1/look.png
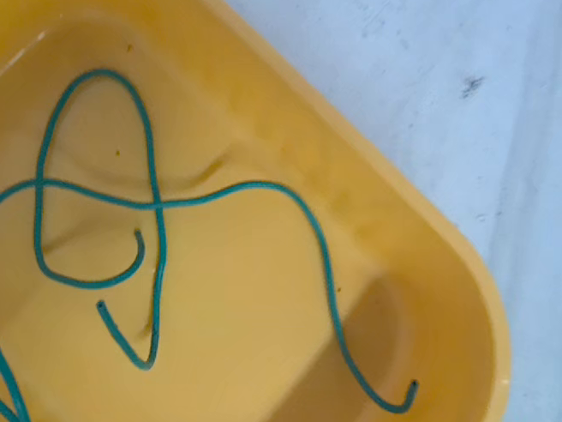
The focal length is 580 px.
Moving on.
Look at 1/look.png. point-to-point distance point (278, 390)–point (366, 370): 39 mm
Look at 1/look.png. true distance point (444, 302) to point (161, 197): 124 mm
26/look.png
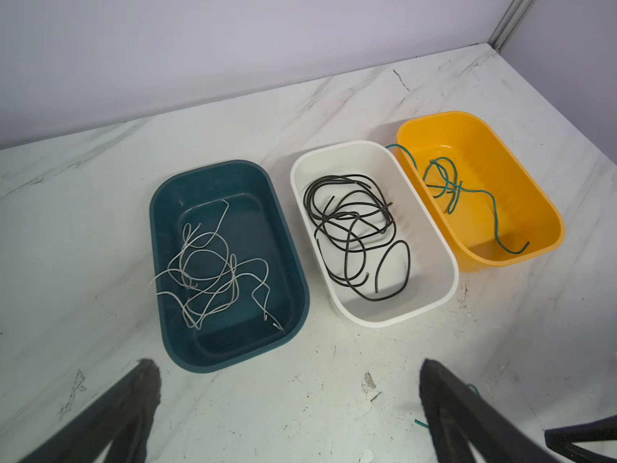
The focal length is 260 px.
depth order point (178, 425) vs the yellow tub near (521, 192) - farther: the yellow tub near (521, 192)
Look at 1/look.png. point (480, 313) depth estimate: 205 mm
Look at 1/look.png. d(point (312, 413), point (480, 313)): 87 mm
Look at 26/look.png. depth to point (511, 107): 567 mm
